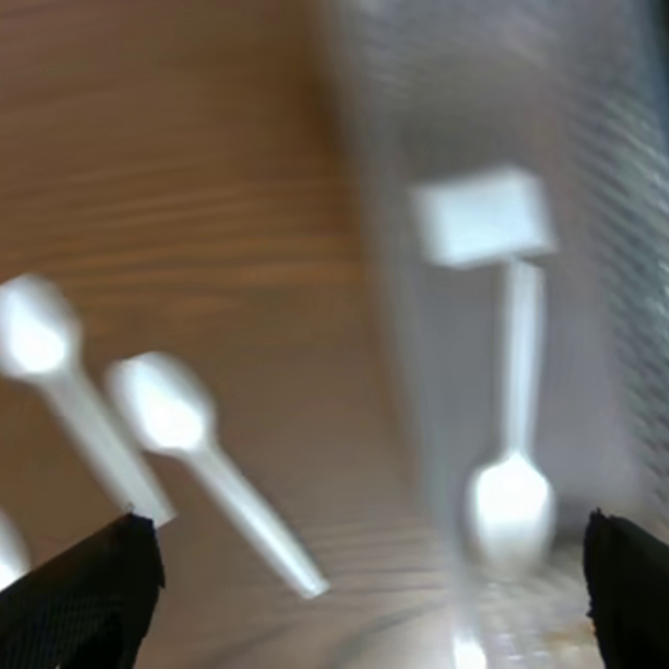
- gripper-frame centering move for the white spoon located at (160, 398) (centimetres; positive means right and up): (-12, -11)
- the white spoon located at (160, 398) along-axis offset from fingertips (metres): 0.22
